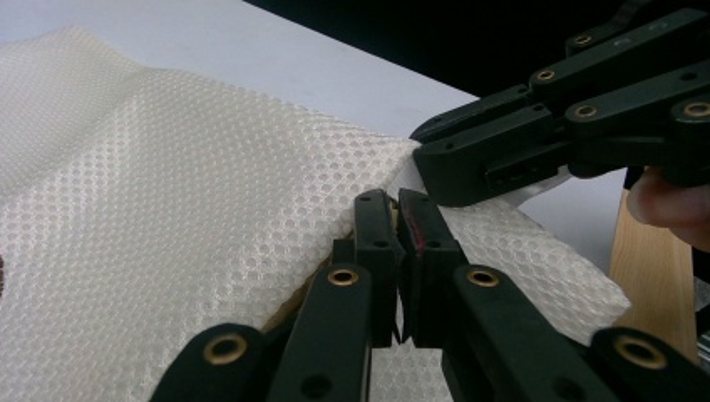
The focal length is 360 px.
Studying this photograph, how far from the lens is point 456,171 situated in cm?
12.4

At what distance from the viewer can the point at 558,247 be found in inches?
4.58

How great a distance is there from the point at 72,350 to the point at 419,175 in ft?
0.410

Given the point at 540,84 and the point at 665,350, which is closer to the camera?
the point at 665,350

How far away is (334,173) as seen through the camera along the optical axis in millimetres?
106

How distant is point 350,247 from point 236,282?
0.032 m

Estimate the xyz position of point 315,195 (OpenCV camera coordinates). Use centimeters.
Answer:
(-1.1, -0.2, 10.3)

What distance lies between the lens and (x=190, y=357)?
0.053m

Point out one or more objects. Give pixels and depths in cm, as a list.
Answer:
- fabric [322, 200]: 10.2 cm

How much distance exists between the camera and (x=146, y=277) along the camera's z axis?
0.122m

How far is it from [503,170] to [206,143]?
117 mm

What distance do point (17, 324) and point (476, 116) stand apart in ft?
0.590

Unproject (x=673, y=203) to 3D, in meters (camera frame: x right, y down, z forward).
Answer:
(0.101, 0.001, 0.114)

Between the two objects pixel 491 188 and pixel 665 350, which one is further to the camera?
pixel 491 188

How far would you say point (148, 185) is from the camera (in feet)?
0.509

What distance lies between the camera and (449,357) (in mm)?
69

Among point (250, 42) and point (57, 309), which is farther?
point (250, 42)

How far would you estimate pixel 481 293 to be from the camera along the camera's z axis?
0.063 metres
